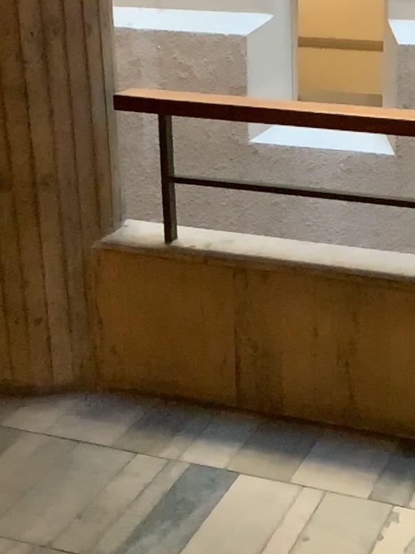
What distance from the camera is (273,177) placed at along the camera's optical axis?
3.16m

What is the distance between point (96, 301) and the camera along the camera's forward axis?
3415mm

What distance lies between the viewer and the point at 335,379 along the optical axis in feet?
10.3

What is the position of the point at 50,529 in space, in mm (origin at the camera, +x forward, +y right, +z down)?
(2779, -384, 620)

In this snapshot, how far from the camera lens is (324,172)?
10.1ft

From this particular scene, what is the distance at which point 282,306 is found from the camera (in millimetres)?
3140

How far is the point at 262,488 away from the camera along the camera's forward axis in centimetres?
291

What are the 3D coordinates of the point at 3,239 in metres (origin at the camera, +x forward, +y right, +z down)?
(3.23, -0.58, -0.11)

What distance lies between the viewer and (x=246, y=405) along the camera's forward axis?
3.30 m

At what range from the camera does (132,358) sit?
341 centimetres

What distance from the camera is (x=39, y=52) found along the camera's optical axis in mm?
3076
